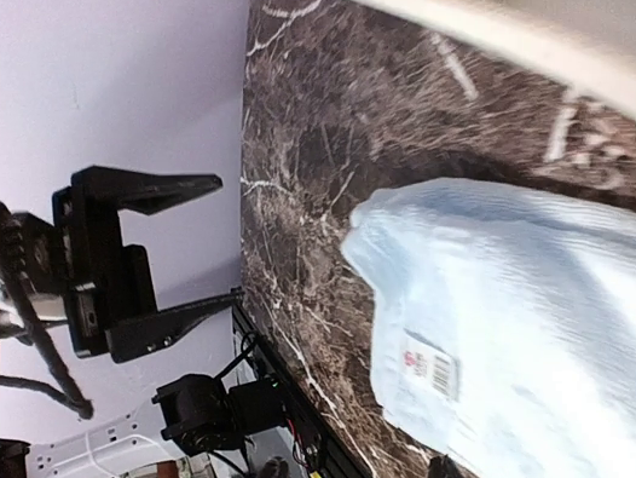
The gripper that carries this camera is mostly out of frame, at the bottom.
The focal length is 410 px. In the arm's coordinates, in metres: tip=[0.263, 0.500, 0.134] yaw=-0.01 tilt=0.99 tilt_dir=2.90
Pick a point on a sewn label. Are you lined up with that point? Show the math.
Sewn label: at (426, 362)
Spot straight below the gripper: (573, 358)
Offset right in the picture ≈ -0.090 m
Offset up in the picture ≈ -0.038 m
Picture right, in the arm's axes = (cos(yaw), sin(yaw)) = (cos(-0.01), sin(-0.01)) = (1.000, -0.010)
Picture up, in the arm's axes = (-sin(yaw), cos(yaw)) = (0.010, 1.000)
Move = offset right * picture right + offset up * picture up = -0.090 * (1.000, -0.010) + (-0.038) * (0.010, 1.000) = (-0.090, -0.037) m
Target = tip + move = (0.263, 0.500) + (-0.090, -0.037) = (0.173, 0.463) m
Length of the move = sqrt((-0.090)^2 + (-0.037)^2) = 0.097 m
Lined up (within 0.02 m)? 0.097 >= 0.02, so no
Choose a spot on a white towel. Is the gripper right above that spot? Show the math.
White towel: at (564, 343)
Spot straight below the gripper: (573, 358)
Offset right in the picture ≈ -0.006 m
Offset up in the picture ≈ 0.005 m
Picture right, in the arm's axes = (cos(yaw), sin(yaw)) = (cos(-0.01), sin(-0.01)) = (1.000, -0.010)
Picture up, in the arm's axes = (-sin(yaw), cos(yaw)) = (0.010, 1.000)
Move = offset right * picture right + offset up * picture up = -0.006 * (1.000, -0.010) + 0.005 * (0.010, 1.000) = (-0.006, 0.005) m
Target = tip + move = (0.263, 0.500) + (-0.006, 0.005) = (0.257, 0.505) m
Length of the move = sqrt((-0.006)^2 + 0.005^2) = 0.008 m
Lined up (within 0.02 m)? 0.008 < 0.02, so yes
